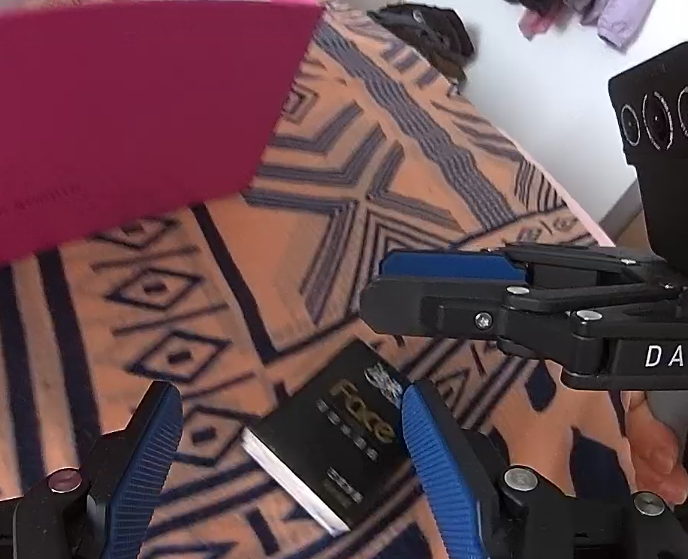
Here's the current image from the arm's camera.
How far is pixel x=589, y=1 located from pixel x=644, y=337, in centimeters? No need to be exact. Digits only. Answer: 143
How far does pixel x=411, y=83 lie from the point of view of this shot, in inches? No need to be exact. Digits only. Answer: 17
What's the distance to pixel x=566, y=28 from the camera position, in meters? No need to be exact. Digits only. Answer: 1.22
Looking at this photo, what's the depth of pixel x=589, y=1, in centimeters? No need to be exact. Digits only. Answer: 106
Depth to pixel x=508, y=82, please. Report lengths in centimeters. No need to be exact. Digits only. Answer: 145
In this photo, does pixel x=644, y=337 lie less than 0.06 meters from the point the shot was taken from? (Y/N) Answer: N
